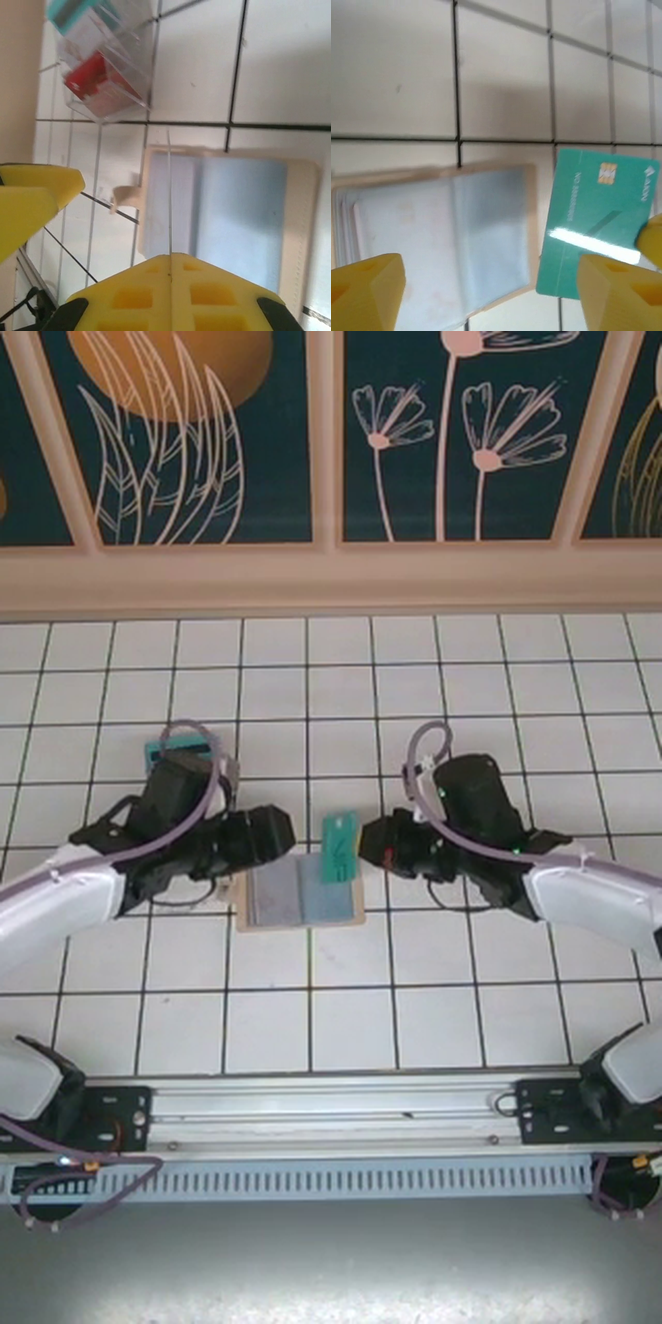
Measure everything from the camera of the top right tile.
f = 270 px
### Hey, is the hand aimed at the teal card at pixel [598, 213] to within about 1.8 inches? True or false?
false

